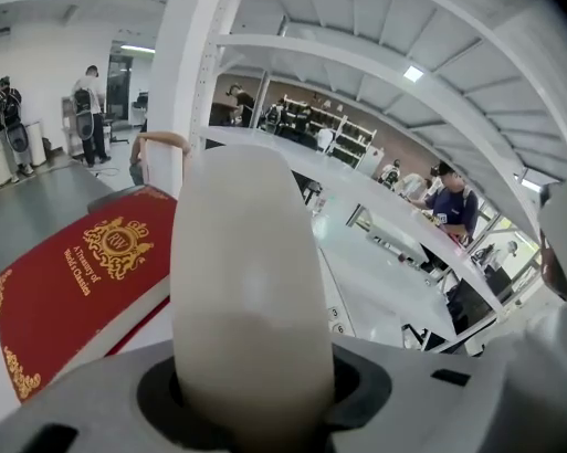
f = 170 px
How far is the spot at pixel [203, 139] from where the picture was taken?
76.6 centimeters
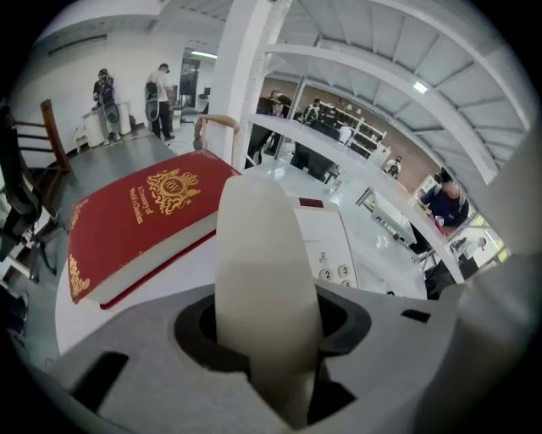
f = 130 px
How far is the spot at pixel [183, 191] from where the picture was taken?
15.7 centimeters
